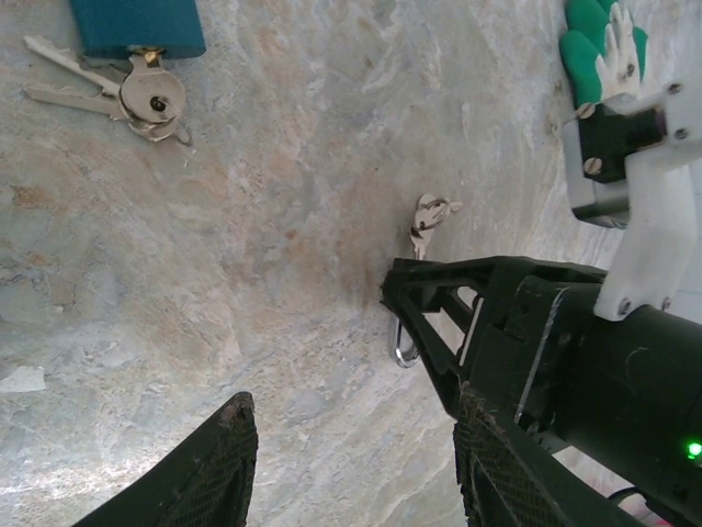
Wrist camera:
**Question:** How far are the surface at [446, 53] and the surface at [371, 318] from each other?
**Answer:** 16 cm

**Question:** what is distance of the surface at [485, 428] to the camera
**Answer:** 7 cm

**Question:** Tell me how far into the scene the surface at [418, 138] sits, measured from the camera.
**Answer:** 23 cm

